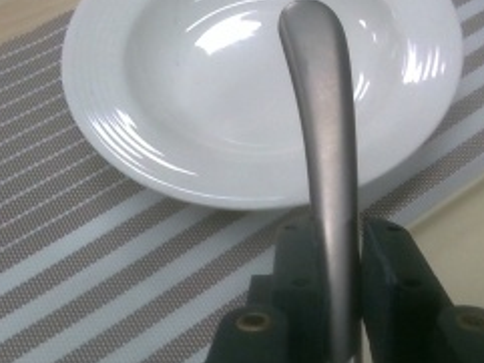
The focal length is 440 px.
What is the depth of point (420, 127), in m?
0.206
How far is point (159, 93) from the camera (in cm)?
24.4
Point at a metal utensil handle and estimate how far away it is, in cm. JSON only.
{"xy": [328, 137], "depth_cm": 9.8}
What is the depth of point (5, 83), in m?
0.263
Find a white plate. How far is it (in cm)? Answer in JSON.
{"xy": [173, 107], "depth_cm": 24.3}
